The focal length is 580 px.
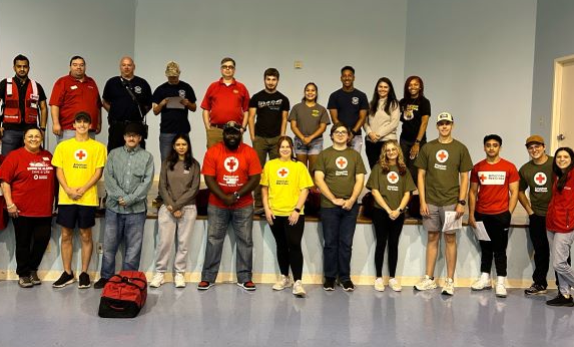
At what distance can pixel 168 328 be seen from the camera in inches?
167

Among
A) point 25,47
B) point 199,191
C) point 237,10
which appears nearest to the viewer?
point 199,191

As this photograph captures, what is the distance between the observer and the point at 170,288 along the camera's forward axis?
17.6ft

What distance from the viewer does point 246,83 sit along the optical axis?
997 cm

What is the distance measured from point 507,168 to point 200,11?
6209 millimetres

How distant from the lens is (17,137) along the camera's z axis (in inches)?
234

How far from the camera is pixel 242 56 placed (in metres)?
9.91

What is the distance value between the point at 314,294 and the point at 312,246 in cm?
56

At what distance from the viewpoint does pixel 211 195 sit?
5371mm

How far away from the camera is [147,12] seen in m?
9.74

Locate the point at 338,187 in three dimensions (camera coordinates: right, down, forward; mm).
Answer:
(474, 126, 5413)

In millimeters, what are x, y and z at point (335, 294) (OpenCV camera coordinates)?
(443, 1115, 5389)

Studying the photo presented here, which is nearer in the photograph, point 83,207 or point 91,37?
point 83,207

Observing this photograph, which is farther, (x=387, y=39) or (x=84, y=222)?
(x=387, y=39)

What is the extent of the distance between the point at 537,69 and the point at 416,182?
3.53 metres

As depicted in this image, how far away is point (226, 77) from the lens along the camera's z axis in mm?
6092

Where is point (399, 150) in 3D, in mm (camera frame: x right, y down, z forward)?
(1059, -213, 5509)

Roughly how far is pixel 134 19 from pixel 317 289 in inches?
246

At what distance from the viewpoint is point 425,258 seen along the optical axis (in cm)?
585

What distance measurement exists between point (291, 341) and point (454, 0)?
23.2 ft

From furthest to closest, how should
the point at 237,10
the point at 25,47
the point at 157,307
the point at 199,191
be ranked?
the point at 237,10 > the point at 25,47 > the point at 199,191 > the point at 157,307

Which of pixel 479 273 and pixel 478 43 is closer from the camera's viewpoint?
pixel 479 273

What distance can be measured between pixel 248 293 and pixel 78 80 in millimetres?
2773
